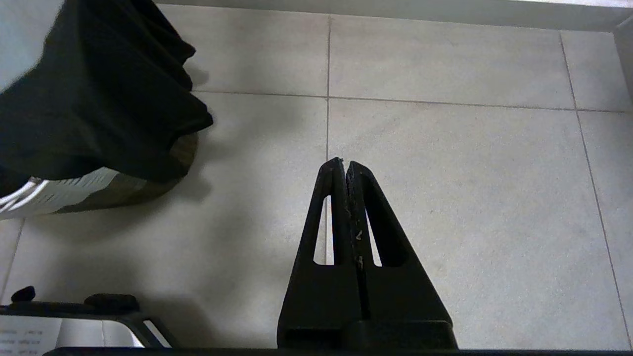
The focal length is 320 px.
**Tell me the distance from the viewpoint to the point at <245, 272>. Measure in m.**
It's 0.627 metres away.

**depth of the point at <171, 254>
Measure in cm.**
Looks like 62.9 centimetres.

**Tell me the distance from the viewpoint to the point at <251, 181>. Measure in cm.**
Depth: 67.6 centimetres.

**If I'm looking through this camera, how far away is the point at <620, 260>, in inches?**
Depth: 26.2 inches.

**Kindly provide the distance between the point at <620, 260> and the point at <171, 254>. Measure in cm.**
approx 93.3 centimetres

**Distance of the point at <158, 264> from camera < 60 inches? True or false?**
True.

